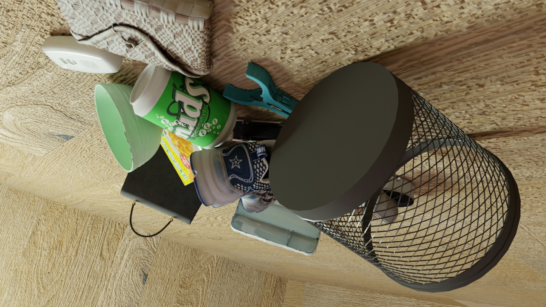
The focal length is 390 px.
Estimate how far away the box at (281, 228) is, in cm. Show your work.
Edges: (235, 209), (319, 238)
Real size ≈ 19.5 cm
Size in pixels = √((319 − 235)² + (238 − 209)²) = 89 px
Depth = focal length × real size ÷ size in pixels = 390 × 19.5 ÷ 89 = 85.4 cm
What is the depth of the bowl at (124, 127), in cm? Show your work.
Edges: (96, 84), (149, 159)
Real size ≈ 15.4 cm
Size in pixels = √((149 − 96)² + (159 − 84)²) = 92 px
Depth = focal length × real size ÷ size in pixels = 390 × 15.4 ÷ 92 = 65.3 cm
